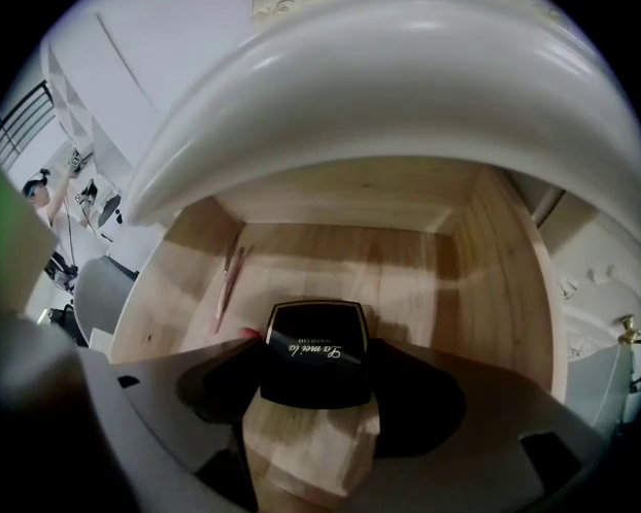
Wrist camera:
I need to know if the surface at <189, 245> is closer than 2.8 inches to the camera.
no

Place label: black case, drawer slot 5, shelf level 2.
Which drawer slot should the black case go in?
Slot 5

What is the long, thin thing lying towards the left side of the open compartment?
A slim pink pencil-like stick

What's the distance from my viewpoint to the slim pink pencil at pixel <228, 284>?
6.6 inches

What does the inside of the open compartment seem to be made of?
It seems to be made of light-coloured wood.

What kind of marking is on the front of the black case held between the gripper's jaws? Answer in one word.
Lettering

